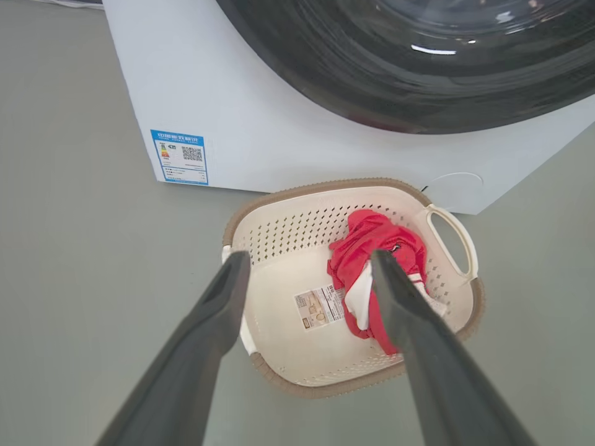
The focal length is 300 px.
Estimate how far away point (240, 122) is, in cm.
37.6
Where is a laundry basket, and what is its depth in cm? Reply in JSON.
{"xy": [320, 363], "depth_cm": 40.8}
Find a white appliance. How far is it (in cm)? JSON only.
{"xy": [238, 134], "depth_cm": 39.3}
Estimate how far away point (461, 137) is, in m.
0.405
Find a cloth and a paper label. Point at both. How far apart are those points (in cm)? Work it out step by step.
Cloth: pixel (375, 234), depth ≈ 41.0 cm
Paper label: pixel (320, 310), depth ≈ 44.8 cm
Offset across the image ≈ 13.9 cm
Depth offset = 44.8 − 41.0 = 3.8 cm
Straight-line distance = √(offset across the image² + depth offset²) = √(13.9² + 3.8²) = 14.4 cm
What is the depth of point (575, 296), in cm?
57.7
